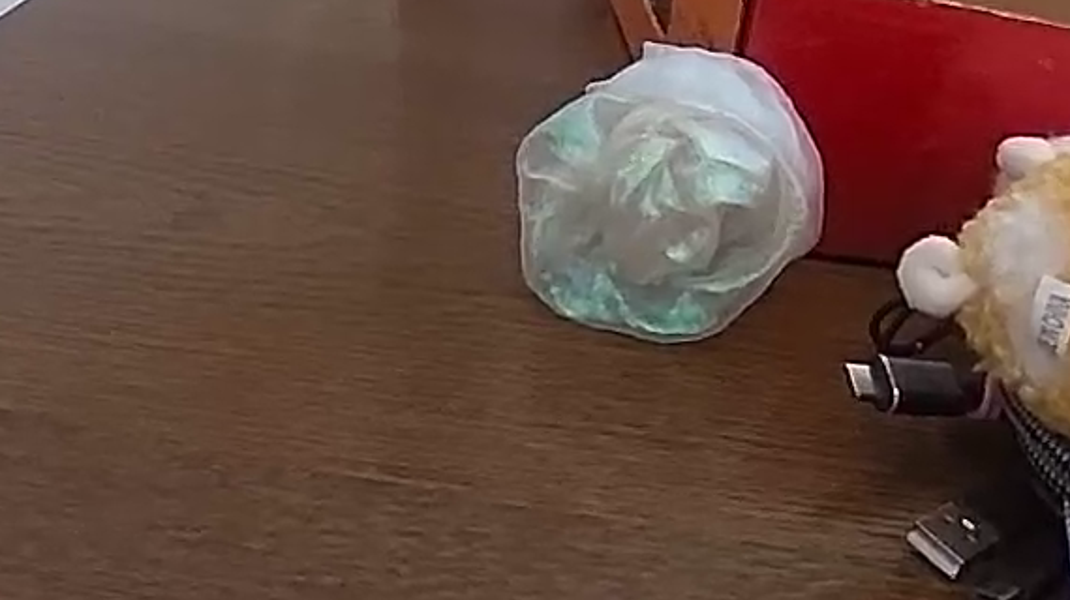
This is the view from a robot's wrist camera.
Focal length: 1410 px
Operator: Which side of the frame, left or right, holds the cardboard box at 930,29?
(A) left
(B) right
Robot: (B) right
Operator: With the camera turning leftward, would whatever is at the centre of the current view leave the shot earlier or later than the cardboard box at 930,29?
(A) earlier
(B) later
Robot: (B) later
